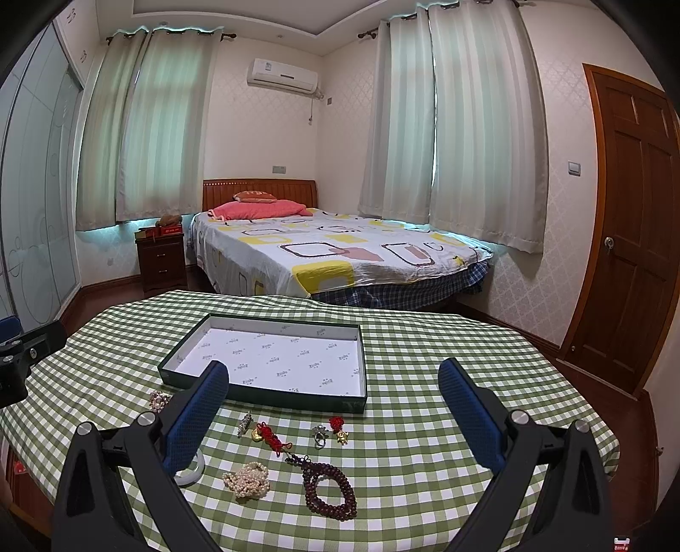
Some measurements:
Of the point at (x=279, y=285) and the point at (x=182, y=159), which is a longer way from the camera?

The point at (x=182, y=159).

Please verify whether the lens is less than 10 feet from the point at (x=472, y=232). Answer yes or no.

Yes.

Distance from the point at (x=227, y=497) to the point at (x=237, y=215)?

7.2 feet.

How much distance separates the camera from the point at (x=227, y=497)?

0.7 feet.

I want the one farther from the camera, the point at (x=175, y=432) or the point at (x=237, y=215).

The point at (x=237, y=215).

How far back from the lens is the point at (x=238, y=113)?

7.2 feet.

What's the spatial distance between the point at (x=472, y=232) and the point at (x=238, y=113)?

8.4 feet.

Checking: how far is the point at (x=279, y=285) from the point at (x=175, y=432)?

2.5 feet.

